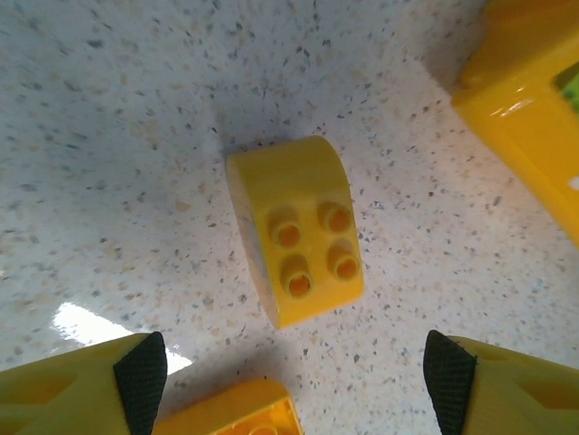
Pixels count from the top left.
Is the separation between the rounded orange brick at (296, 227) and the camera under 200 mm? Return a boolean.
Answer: true
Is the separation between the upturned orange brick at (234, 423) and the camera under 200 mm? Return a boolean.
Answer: true
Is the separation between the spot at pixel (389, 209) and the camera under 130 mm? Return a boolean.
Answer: false
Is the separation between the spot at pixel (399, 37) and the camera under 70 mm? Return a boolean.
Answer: false
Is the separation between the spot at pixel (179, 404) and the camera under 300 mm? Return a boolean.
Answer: true
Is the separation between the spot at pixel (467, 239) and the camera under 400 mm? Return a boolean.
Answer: true
